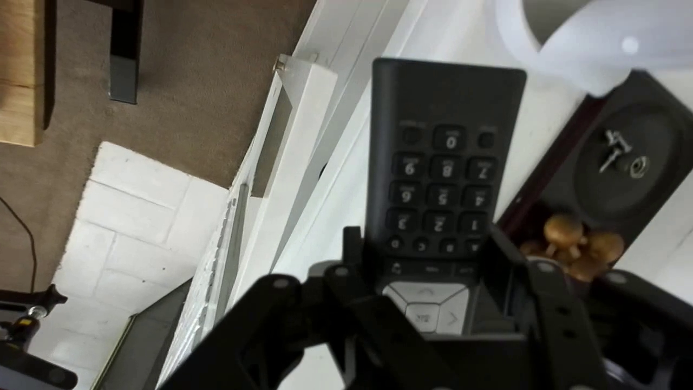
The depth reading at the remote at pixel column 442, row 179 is 136 mm.
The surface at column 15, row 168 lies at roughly 1349 mm from the camera.
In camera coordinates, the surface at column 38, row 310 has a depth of 548 mm.
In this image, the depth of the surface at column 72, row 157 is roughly 1370 mm.
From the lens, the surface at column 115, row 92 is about 1215 mm away.
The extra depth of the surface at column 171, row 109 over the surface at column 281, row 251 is 941 mm.
